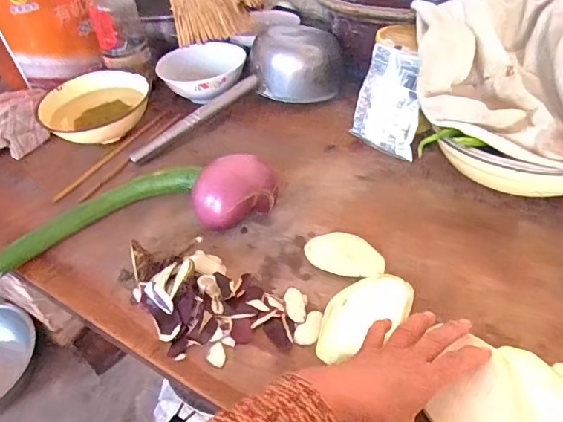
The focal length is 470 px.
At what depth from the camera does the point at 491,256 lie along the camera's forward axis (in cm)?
52.6

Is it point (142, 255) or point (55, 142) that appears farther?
point (55, 142)

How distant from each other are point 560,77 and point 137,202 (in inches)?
22.58

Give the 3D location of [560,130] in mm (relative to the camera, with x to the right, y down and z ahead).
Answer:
(350, -101, 593)

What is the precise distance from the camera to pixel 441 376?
0.380 meters

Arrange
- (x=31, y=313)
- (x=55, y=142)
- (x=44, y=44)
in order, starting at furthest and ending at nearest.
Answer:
(x=31, y=313)
(x=44, y=44)
(x=55, y=142)

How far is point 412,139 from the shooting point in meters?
0.640

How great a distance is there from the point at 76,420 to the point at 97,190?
665mm

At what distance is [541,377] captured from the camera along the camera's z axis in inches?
15.26

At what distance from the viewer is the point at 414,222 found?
57.9cm

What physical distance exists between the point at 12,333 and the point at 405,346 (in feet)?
3.752

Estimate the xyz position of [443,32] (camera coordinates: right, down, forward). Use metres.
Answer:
(0.209, -0.230, 0.607)

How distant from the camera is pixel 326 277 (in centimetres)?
53.8

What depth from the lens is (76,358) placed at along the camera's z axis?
3.884 feet

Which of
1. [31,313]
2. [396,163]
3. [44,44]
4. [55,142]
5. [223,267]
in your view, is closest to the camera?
[223,267]

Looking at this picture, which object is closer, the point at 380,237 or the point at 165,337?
the point at 165,337

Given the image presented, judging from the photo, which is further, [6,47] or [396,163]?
[6,47]

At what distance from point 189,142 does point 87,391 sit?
0.721 meters

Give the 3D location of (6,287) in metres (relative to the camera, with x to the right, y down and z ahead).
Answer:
(-0.680, 0.188, 1.168)

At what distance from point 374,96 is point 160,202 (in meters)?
0.332

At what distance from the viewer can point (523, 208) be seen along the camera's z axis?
1.861 ft

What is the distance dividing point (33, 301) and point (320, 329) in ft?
2.875

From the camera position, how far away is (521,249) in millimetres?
526
